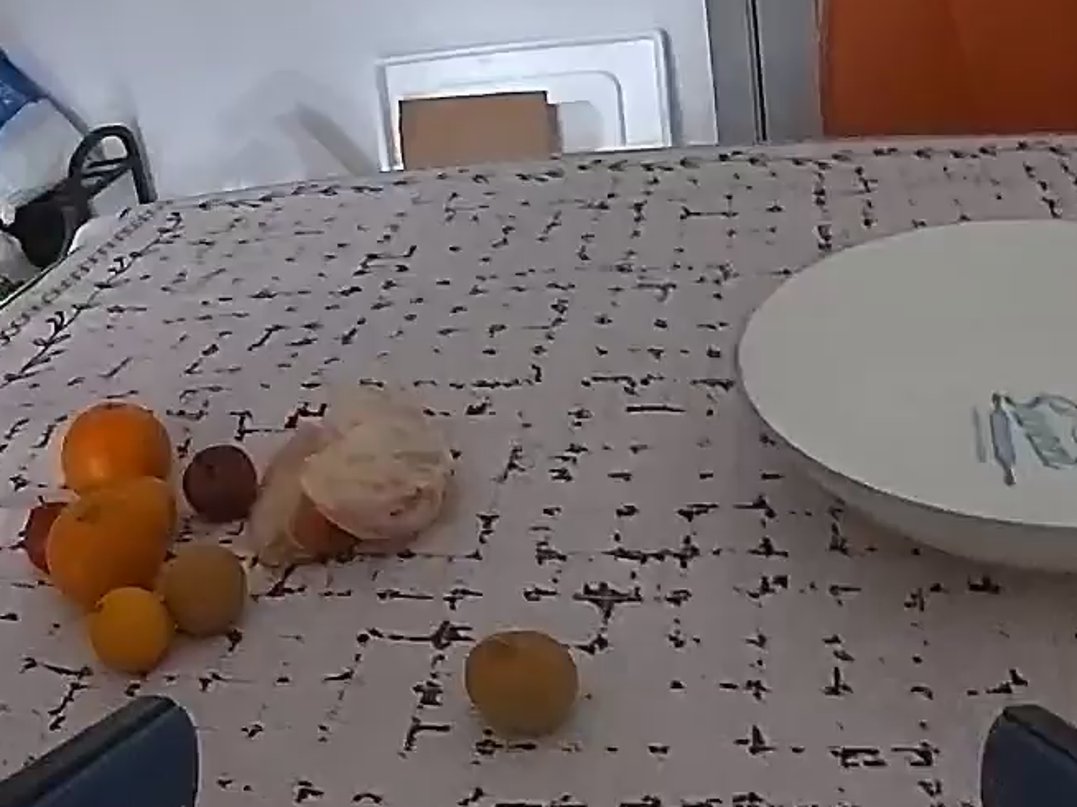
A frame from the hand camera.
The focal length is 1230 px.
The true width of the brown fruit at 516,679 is 2.8 centimetres.
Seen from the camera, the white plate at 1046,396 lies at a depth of 40.8 centimetres.
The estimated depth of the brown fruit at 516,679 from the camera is 30.1 centimetres.
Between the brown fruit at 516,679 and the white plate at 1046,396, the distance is 22.0 centimetres.
